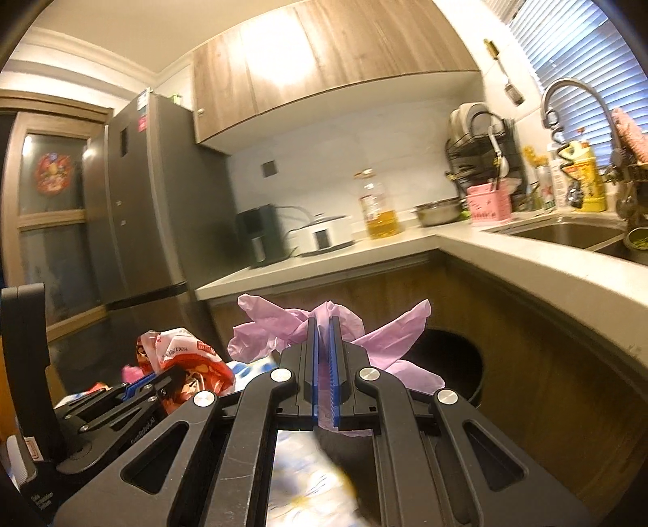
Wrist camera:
In this picture, how far from the camera is point <125, 233> (cm)? No need to be exact. Digits only.
88
How far is it from point <259, 259> over to point <328, 474> (cm)? No need to be exact. Digits only.
108
Give me the direct distance from point <125, 233> to point <307, 433>. Measure in cm. No need to be exact. Digits only.
112
